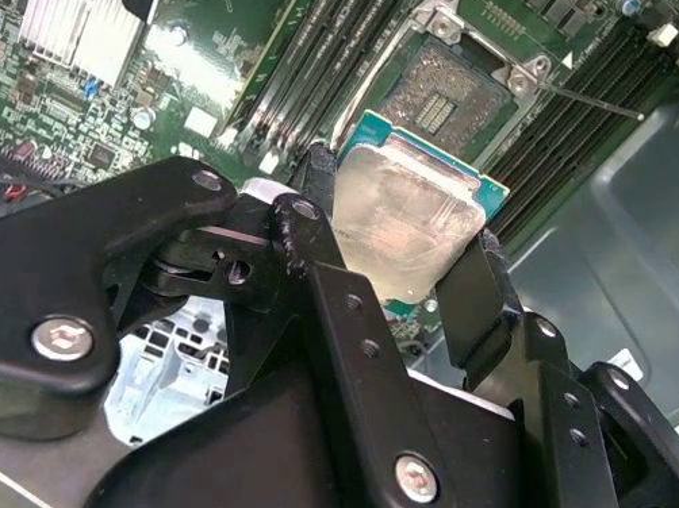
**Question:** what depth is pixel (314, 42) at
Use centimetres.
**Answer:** Approx. 24.4 centimeters

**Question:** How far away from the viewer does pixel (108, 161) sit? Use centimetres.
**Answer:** Approx. 28.5 centimeters

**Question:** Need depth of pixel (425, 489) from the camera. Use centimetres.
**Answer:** Approx. 6.1 centimeters

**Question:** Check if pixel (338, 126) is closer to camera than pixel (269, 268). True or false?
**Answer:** False

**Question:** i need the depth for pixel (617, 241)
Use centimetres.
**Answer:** Approx. 24.5 centimeters

